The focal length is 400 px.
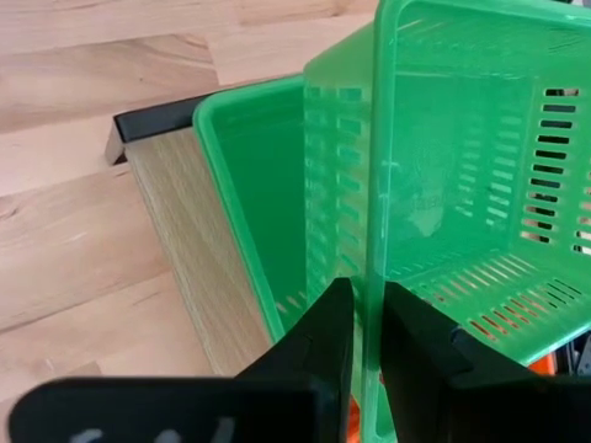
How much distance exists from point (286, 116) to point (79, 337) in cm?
26.3

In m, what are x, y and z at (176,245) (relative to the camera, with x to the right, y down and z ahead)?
(-0.061, 0.012, 0.211)

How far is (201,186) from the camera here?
0.701 feet

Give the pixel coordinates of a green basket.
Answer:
[246,211]

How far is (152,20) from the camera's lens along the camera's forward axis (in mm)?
329

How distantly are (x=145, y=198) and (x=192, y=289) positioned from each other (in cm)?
5.3

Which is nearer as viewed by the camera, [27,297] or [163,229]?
[163,229]

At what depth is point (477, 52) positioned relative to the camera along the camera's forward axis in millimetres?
160

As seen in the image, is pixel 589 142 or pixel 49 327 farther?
pixel 49 327

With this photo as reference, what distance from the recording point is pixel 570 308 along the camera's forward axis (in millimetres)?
179

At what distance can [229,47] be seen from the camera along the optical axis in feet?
1.173

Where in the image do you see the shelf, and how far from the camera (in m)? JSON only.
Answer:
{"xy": [179, 222], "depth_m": 0.210}

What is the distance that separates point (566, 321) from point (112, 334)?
1.047ft

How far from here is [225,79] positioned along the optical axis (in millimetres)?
358

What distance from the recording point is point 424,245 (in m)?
0.209

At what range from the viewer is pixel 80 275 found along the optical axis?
0.321 meters

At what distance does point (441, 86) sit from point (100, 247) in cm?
27.6

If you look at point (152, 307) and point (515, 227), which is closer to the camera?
point (515, 227)

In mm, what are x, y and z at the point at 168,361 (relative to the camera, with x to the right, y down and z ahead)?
(-110, 121, 354)
